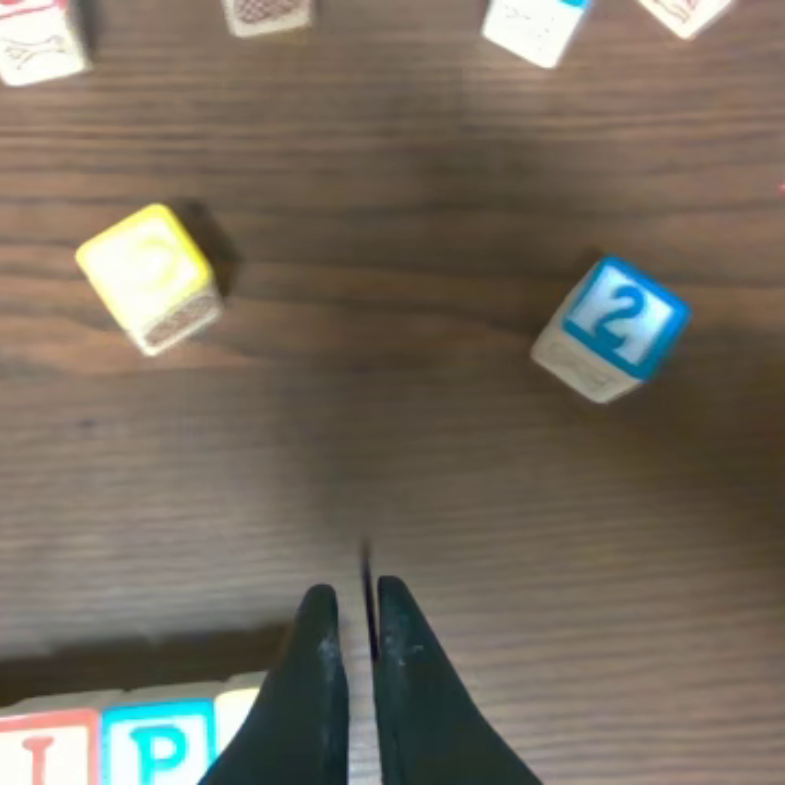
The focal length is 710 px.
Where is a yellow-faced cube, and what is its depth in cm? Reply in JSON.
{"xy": [140, 260], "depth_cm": 20.7}
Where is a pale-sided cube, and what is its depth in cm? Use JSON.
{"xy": [616, 328], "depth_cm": 20.7}
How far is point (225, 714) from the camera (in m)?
0.18
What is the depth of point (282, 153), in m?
0.25
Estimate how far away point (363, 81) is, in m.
0.26
